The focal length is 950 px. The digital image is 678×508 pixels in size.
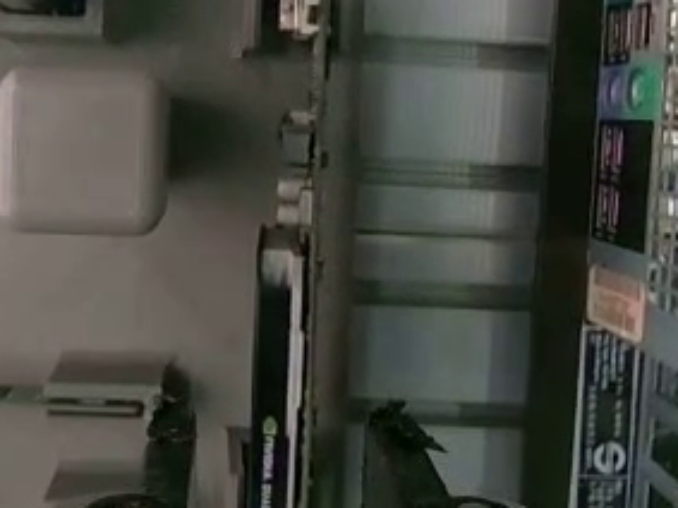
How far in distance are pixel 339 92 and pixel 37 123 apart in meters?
0.16

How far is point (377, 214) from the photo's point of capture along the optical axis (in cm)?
31.6

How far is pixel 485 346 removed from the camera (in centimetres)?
32.6

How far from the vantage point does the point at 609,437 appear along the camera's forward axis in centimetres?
31.6

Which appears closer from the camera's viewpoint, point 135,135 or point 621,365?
point 135,135

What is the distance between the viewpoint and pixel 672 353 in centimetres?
25.5

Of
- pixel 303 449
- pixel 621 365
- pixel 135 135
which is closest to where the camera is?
pixel 135 135

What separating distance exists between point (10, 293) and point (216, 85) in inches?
3.73

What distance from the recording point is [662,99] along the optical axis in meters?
0.26

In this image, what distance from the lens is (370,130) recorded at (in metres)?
0.31

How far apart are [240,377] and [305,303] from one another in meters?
0.09

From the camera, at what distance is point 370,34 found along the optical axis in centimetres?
30.8

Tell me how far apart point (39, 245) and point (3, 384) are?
0.154 ft

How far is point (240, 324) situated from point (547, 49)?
0.14 meters

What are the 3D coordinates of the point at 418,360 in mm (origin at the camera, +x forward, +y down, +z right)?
(324, 35, 25)

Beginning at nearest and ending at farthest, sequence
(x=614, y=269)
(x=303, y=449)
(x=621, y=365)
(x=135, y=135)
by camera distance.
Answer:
(x=135, y=135) → (x=303, y=449) → (x=614, y=269) → (x=621, y=365)

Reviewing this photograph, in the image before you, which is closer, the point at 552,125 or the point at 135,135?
the point at 135,135

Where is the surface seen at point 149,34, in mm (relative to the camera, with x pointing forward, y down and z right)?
(293, -70, -61)

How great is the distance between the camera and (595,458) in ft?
1.04

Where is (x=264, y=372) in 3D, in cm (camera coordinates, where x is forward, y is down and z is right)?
(23.6, 2.9, -1.9)

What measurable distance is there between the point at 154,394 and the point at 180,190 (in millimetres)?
65

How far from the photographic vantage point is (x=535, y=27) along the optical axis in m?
0.31

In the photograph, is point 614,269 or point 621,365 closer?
point 614,269
